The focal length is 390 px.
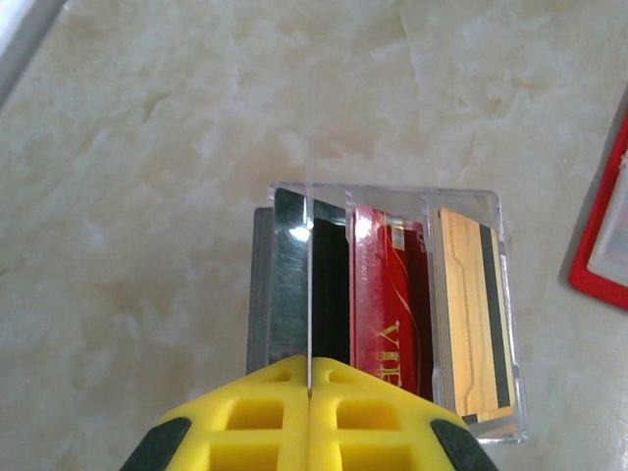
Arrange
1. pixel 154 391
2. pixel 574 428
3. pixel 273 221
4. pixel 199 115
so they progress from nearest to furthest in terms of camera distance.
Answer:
pixel 273 221 < pixel 574 428 < pixel 154 391 < pixel 199 115

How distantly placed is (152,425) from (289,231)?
0.460ft

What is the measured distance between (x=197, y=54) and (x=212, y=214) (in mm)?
122

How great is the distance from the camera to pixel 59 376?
0.725 ft

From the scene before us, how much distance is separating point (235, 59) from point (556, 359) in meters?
0.264

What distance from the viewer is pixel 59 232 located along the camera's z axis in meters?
0.247

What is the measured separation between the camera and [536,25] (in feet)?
0.794

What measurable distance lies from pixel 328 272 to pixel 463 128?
137 mm

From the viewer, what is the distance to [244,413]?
2.82 inches

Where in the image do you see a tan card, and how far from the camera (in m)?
(471,314), 0.167 m

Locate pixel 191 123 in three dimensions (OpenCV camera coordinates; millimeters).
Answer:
(-77, -77, 256)

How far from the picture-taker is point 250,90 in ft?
0.841

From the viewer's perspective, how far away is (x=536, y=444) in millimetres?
182

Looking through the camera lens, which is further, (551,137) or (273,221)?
(551,137)

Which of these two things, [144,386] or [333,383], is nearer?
[333,383]

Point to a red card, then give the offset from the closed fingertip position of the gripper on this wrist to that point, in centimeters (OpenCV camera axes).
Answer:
(378, 295), offset (2.9, -1.1, 6.7)

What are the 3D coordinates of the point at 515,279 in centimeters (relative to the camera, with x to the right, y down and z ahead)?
(11.0, 2.1, 20.3)

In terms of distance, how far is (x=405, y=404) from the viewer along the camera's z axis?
69 mm

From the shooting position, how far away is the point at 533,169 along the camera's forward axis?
0.714 feet
